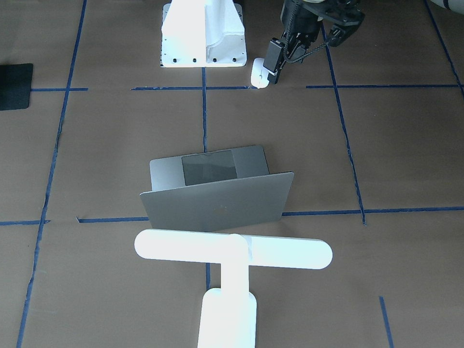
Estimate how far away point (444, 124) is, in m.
0.985
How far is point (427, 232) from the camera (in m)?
0.845
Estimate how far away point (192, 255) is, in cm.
46.2
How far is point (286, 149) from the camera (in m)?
0.925
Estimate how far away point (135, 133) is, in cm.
92.3
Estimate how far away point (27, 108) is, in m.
0.945
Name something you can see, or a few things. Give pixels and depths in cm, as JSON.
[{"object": "grey laptop", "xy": [228, 189], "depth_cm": 66.5}, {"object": "white desk lamp", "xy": [228, 315], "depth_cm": 42.2}]
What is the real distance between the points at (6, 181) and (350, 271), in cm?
88.4
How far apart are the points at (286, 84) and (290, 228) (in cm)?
45.0
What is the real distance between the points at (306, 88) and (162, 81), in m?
0.436
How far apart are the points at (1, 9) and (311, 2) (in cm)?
106.0
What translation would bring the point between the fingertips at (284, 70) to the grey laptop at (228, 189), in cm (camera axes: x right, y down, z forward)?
-11.9, 24.8, -3.5
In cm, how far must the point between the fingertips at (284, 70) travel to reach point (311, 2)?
16.8
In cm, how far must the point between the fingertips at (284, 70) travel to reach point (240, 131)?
27.4
